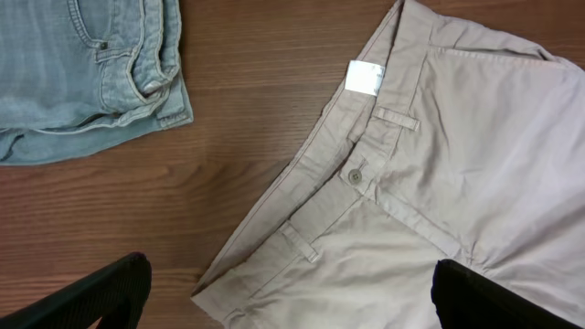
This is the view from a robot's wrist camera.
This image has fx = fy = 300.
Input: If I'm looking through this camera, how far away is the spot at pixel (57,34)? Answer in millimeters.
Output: around 314 mm
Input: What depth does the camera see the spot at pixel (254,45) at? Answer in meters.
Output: around 0.361 m
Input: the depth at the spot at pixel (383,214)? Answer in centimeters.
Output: around 36.3 cm
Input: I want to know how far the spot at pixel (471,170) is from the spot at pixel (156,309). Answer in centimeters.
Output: around 42.1 cm
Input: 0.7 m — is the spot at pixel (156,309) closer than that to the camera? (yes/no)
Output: yes
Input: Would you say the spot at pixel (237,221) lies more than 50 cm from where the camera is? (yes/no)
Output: no
